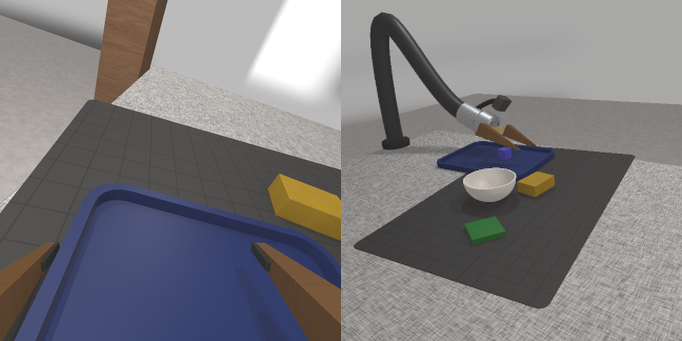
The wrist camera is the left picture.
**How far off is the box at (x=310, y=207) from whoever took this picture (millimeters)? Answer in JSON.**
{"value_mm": 232}

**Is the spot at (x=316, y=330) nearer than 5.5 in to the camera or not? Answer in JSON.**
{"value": true}

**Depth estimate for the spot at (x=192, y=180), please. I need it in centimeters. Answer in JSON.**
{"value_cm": 24.7}

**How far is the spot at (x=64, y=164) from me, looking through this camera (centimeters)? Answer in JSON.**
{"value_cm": 19.9}

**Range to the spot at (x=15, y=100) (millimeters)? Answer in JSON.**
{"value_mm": 1793}

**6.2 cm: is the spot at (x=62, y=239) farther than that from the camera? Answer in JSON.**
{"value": true}

